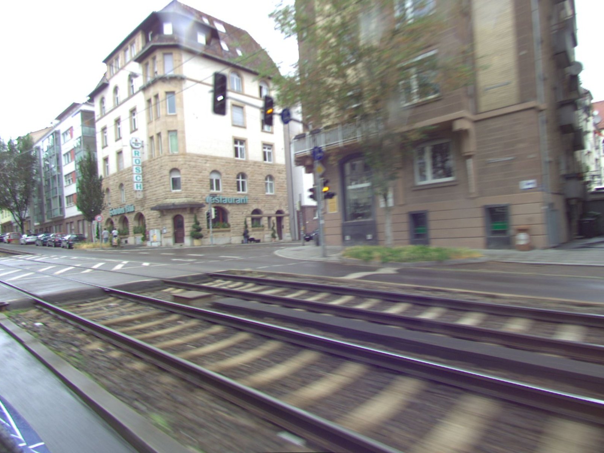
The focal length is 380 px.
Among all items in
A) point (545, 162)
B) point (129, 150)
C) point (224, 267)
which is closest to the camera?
point (224, 267)

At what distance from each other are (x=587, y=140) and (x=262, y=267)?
78.6 ft

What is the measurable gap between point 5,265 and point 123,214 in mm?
29249

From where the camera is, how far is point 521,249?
1235cm

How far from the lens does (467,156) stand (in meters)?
15.2

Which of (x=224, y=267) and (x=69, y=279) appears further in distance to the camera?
(x=224, y=267)

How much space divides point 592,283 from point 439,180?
969cm

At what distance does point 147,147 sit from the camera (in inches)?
1362

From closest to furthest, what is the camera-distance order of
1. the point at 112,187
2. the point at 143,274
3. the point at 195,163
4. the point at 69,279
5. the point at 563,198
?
the point at 69,279, the point at 143,274, the point at 563,198, the point at 195,163, the point at 112,187

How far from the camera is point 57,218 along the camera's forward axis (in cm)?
5588

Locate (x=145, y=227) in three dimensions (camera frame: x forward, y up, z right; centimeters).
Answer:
(3445, -8, -1425)

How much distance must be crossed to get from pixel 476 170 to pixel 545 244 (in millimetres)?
3717

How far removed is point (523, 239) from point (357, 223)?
754cm

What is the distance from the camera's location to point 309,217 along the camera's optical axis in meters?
43.9

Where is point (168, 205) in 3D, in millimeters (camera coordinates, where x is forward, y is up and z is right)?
(32577, 1769, -11534)

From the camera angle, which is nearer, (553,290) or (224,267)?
(553,290)

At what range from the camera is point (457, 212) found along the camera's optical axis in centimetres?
1561

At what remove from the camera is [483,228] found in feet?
48.9

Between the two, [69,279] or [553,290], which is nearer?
[553,290]

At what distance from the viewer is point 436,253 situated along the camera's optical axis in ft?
39.3

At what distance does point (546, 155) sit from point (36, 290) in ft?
53.7

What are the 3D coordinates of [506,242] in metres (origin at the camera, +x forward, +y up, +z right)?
(14.28, -0.59, 7.78)

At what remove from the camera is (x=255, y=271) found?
1003cm
